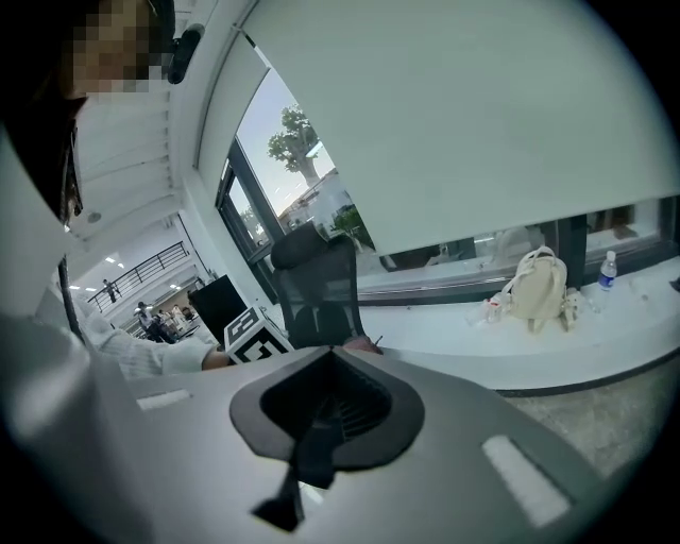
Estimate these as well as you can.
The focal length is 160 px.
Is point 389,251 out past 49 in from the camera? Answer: no
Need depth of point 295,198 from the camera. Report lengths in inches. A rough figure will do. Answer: 42 in
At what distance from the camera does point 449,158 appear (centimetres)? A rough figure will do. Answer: 38 cm
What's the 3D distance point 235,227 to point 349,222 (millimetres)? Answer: 1630 mm
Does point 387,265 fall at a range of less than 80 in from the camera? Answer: yes
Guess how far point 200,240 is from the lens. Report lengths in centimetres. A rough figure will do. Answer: 219 cm
